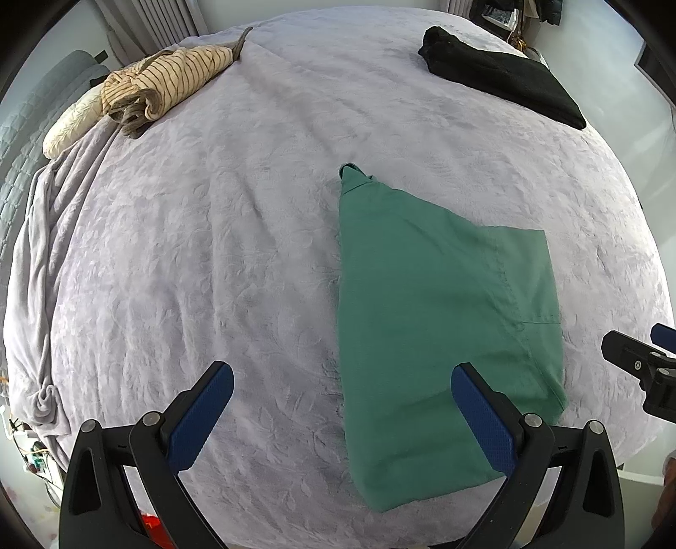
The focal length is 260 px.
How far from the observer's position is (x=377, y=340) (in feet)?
0.828

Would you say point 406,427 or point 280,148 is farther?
point 280,148

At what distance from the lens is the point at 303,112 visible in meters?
0.404

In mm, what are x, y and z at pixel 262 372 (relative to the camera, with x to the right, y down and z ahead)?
(-88, 99, 276)

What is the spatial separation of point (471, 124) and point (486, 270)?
323 mm

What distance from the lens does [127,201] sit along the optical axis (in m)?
0.399

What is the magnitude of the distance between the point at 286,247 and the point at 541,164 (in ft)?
1.619

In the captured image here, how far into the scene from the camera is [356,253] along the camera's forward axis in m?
0.279

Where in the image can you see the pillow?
(70, 126)

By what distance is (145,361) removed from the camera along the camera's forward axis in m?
0.289

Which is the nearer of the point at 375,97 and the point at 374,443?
the point at 374,443

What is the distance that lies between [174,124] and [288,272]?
543 millimetres

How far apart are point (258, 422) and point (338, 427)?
92 mm

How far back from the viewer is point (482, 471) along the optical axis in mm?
186

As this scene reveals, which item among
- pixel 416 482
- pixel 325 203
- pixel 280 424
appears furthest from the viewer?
pixel 325 203

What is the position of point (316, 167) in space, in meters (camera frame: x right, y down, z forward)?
(-0.035, -0.178, 0.360)

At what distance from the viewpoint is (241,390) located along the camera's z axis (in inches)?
10.63

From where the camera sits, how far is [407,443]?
21.0 centimetres
